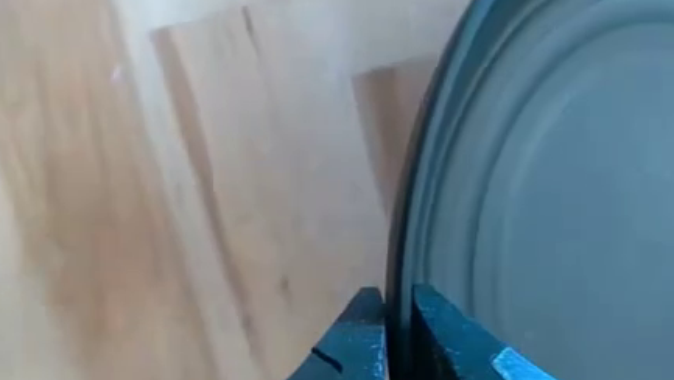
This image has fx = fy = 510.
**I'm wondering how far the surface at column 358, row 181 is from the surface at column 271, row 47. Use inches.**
~1.6 in.

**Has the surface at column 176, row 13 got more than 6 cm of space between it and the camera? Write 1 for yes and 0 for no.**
1

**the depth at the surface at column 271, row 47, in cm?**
~13.4 cm.

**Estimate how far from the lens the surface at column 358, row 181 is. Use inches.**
~5.5 in.

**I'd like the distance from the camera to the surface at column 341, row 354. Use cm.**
~7.2 cm.

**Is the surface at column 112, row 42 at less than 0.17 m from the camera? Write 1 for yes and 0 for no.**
1

